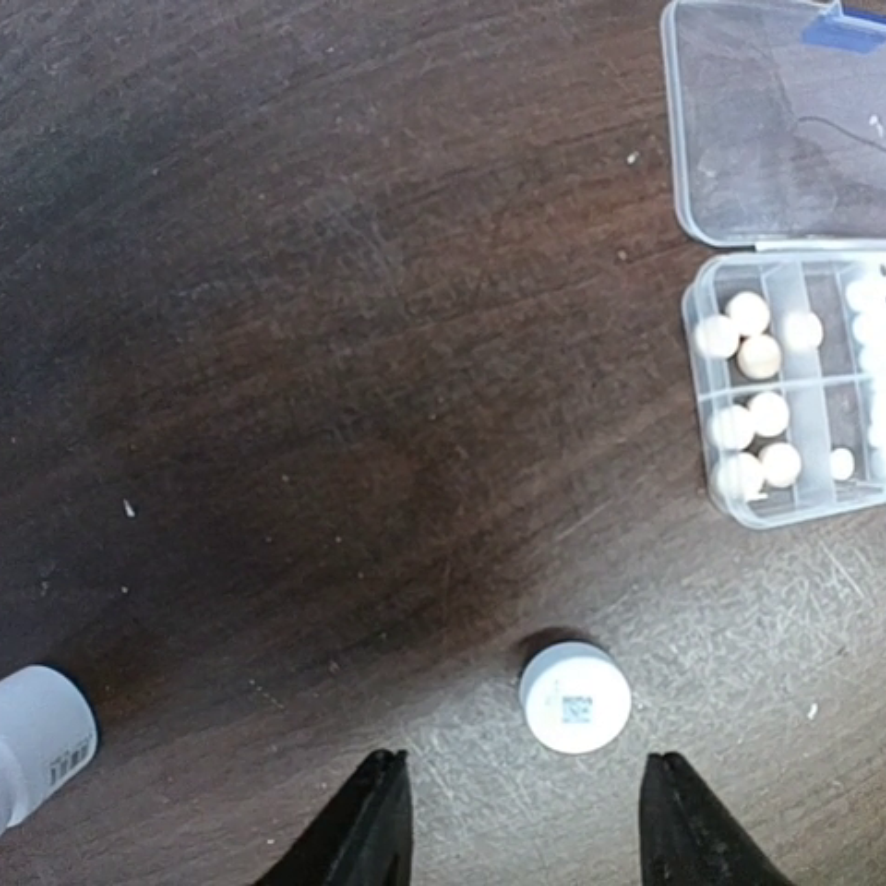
If someone pokes the left side of the white cap @ [574, 693] from the camera's perspective, does it slide farther or closer with respect to the small white bottle @ [21, 733]?
farther
If the small white bottle @ [21, 733] were moved slightly rightward in the frame, would it get farther from the white cap @ [574, 693] in the image?
no
